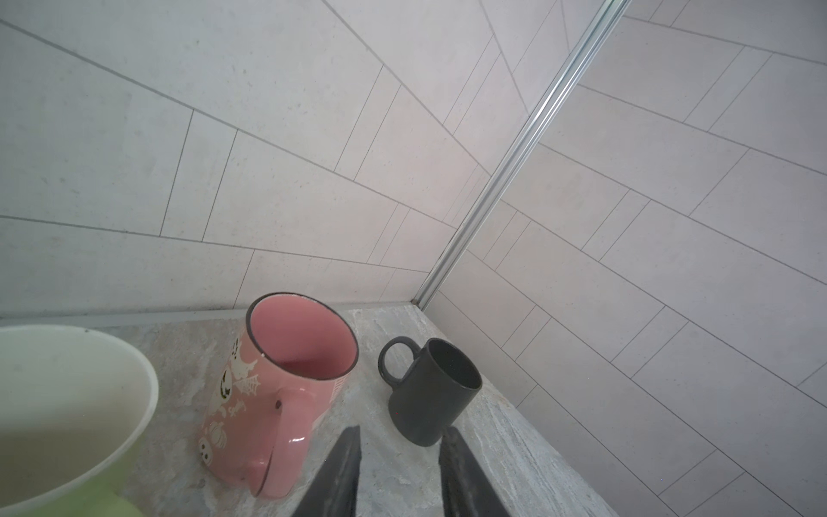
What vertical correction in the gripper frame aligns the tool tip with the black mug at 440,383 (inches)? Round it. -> Move 6 inches down.
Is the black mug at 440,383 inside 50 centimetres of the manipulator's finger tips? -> Yes.
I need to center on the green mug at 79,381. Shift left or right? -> Left for the green mug at 79,381.
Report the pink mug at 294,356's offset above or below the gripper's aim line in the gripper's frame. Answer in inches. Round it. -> You'd move 4 inches down.
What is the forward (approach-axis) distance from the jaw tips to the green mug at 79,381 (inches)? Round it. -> About 2 inches along the axis.
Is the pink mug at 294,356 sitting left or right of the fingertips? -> Going by the photo, left.
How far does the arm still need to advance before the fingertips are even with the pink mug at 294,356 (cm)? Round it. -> Still 14 centimetres.
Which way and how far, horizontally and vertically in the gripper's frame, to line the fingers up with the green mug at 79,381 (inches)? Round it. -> Go 6 inches left and 1 inch down.
